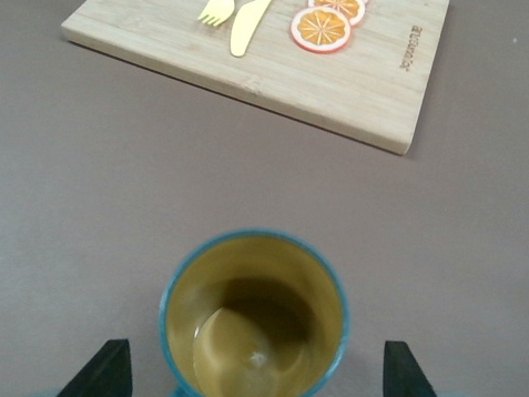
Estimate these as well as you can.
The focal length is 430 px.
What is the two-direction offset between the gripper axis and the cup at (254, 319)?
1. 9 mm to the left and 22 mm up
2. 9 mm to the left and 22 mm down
2
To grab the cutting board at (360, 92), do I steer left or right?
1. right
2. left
1
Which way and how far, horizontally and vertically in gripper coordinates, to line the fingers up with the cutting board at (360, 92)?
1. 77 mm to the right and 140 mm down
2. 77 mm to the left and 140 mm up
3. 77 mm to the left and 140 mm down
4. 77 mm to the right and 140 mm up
4
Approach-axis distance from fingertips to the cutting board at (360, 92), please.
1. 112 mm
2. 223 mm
2
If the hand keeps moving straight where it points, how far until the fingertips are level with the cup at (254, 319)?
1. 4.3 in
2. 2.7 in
1
